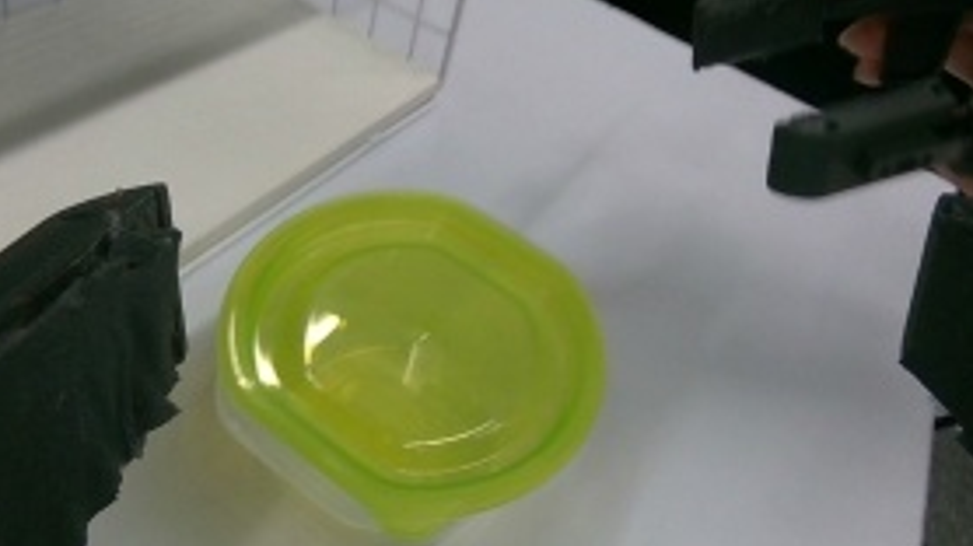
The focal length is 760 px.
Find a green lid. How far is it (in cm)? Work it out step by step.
Pixel: (414, 362)
Edge pixels: (274, 235), (558, 468)
Apparent span = √((558 - 274)² + (468 - 235)²) = 367 px
True span ≈ 10.0 cm
Distance from the camera = focal length × true span / apparent span = 760 × 10.0 / 367 = 20.7 cm
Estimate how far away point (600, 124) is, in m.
0.423
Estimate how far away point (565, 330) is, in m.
0.223
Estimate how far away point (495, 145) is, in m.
0.386
